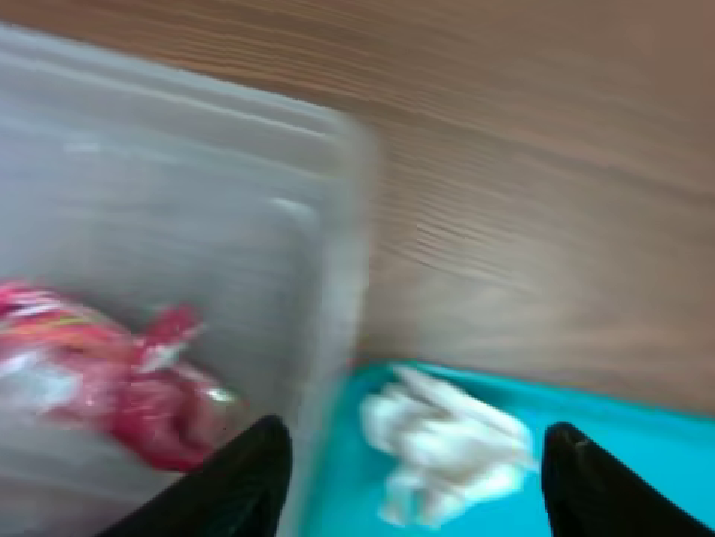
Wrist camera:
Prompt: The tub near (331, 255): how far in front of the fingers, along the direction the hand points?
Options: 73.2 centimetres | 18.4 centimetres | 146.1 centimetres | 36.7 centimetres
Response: 18.4 centimetres

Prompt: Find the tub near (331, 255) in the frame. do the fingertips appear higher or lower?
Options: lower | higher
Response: lower

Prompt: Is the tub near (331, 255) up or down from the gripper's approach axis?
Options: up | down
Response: down

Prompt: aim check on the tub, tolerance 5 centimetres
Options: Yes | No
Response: No

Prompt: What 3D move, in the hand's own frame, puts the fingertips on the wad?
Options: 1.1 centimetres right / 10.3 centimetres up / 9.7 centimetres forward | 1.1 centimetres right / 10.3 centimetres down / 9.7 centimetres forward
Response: 1.1 centimetres right / 10.3 centimetres down / 9.7 centimetres forward

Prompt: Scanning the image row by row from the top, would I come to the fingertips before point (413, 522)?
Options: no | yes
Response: yes

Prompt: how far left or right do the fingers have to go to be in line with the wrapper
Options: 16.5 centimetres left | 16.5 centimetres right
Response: 16.5 centimetres left

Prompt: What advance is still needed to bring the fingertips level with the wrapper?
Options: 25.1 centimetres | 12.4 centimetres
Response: 12.4 centimetres

